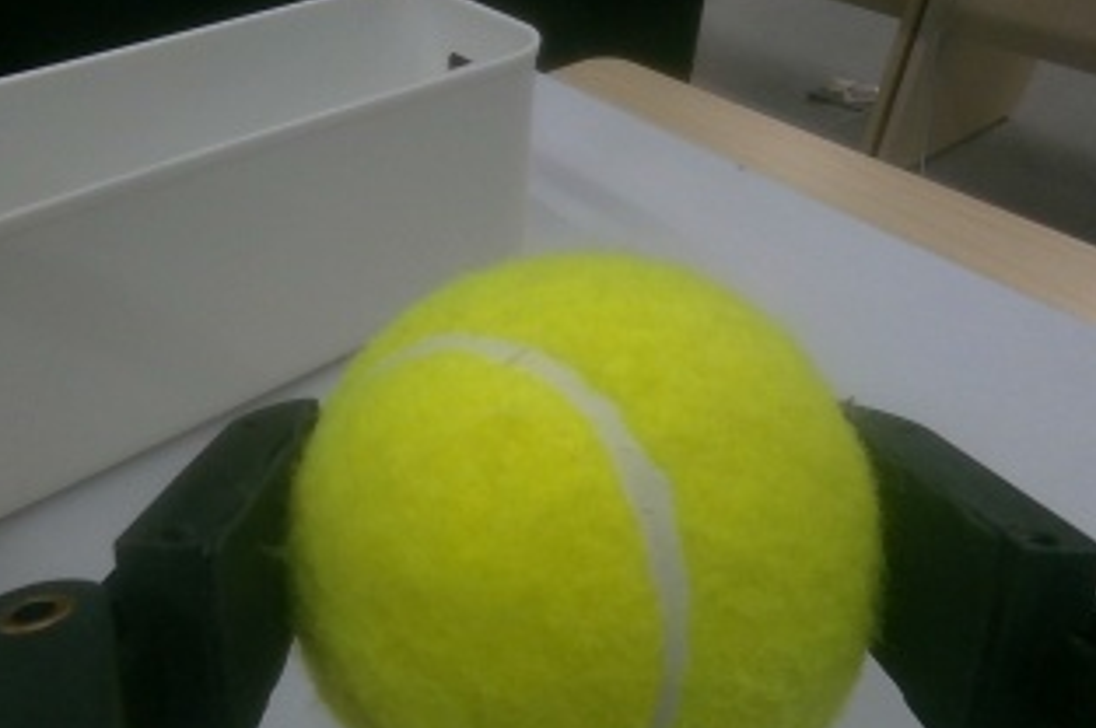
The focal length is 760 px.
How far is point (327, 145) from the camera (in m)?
0.225
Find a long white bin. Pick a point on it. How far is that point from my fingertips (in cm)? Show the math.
Where the fingertips would meet: at (559, 439), depth: about 11.2 cm
Long white bin: at (127, 229), depth: about 20.1 cm
Forward = object depth - fingertip depth = 20.1 - 11.2 = 8.9 cm
Right of the fingertips: about -10.7 cm
Down from the fingertips: about -5.1 cm
Straight-line distance = sqrt(forward^2 + right^2 + down^2) = sqrt(8.9^2 + (-10.7)^2 + (-5.1)^2) = 14.8 cm
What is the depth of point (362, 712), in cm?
7.4
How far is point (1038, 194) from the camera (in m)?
1.605
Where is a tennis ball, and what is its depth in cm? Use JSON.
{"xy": [586, 530], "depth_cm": 6.6}
